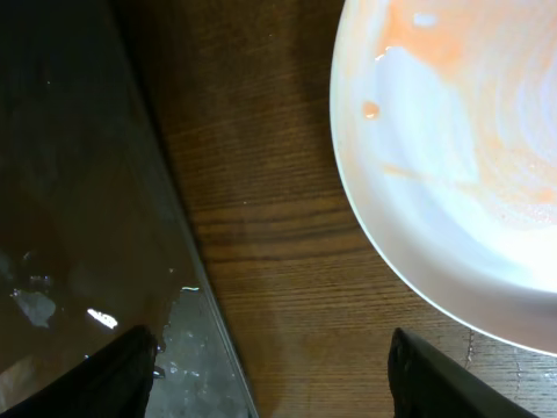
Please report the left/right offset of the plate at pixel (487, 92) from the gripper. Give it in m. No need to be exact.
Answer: 0.08 m right
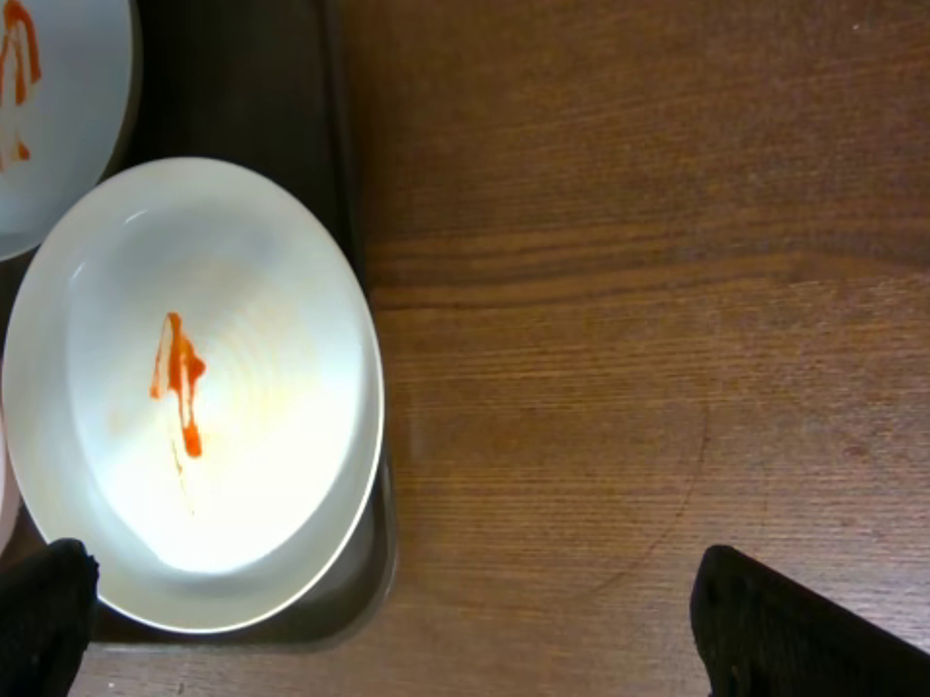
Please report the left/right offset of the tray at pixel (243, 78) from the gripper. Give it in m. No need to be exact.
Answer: 0.07 m left
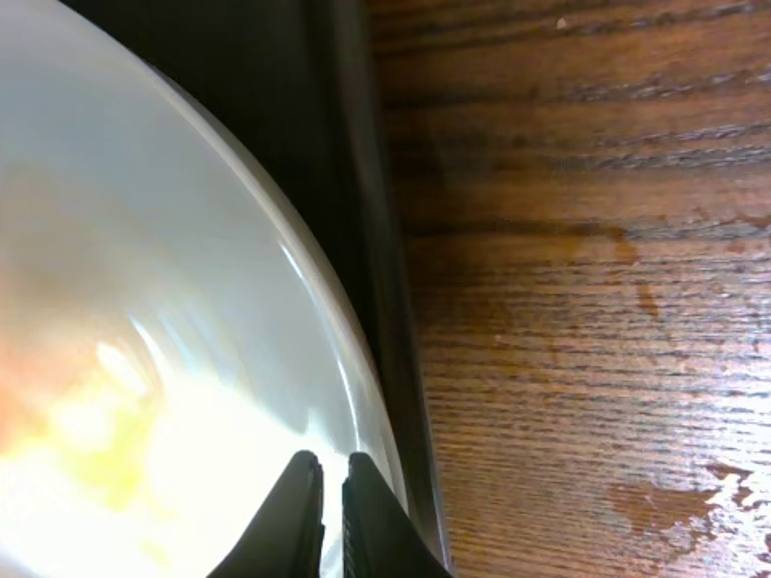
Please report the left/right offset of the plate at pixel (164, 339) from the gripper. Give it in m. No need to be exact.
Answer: 0.04 m left
